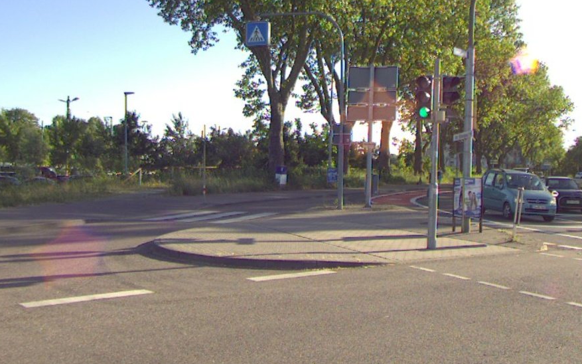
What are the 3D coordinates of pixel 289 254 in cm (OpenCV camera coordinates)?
(-3, 105, 995)

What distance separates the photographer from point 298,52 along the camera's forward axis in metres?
38.3

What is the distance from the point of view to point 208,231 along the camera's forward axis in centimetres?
1263

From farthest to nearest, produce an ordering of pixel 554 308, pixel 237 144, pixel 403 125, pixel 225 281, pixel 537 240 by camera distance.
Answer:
pixel 403 125 → pixel 237 144 → pixel 537 240 → pixel 225 281 → pixel 554 308

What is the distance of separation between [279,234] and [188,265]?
3.97 m

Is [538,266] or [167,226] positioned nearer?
[538,266]

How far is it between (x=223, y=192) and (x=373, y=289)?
2064cm

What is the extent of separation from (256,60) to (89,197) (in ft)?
63.2

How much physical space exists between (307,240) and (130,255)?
352cm

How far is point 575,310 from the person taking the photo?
7194 millimetres

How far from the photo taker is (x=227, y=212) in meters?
18.8

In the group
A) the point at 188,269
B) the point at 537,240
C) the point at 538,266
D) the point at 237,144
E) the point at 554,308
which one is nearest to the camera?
the point at 554,308

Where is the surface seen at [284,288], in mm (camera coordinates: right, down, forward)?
(-92, 1235, 7900)

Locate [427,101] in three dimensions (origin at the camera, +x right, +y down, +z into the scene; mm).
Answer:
(2565, -1477, 12536)

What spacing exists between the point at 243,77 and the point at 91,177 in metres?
12.8

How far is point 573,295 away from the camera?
8.01 m

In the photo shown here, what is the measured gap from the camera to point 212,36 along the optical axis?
40.9m

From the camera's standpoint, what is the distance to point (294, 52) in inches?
1508

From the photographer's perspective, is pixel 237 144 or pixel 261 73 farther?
pixel 237 144

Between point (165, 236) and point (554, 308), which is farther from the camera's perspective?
point (165, 236)

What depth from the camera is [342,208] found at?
20.3 meters

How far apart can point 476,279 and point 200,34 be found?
3463 cm

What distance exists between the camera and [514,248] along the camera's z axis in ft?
41.1
